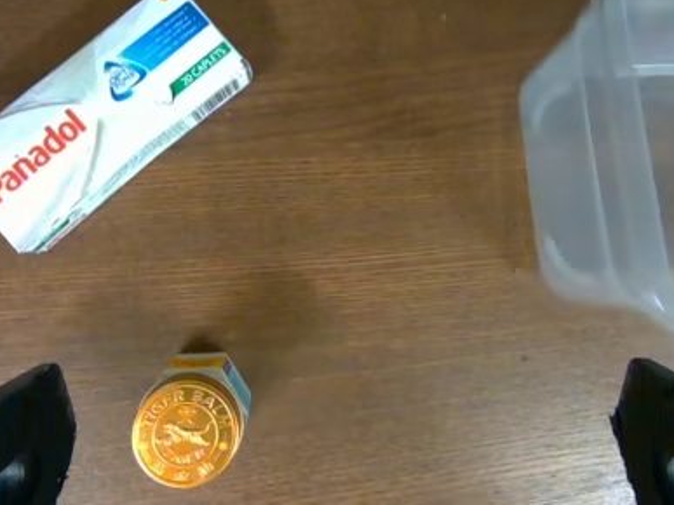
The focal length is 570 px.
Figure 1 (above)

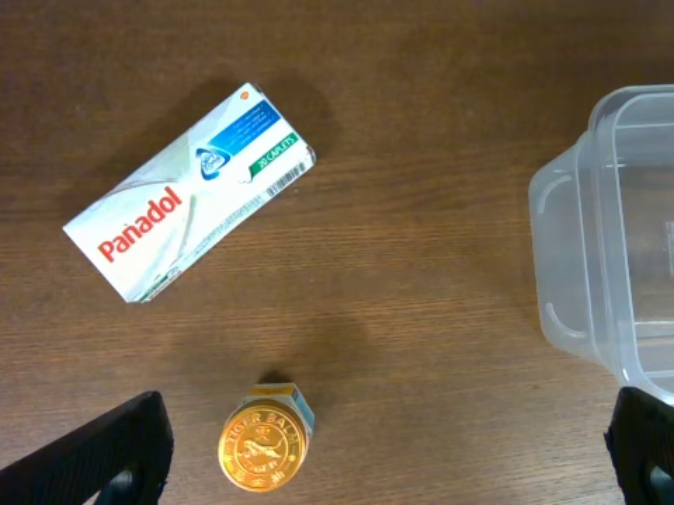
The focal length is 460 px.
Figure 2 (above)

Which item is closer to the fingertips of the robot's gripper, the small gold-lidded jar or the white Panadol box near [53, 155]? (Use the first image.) small gold-lidded jar
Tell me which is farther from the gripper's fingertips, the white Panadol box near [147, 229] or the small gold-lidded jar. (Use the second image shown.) white Panadol box
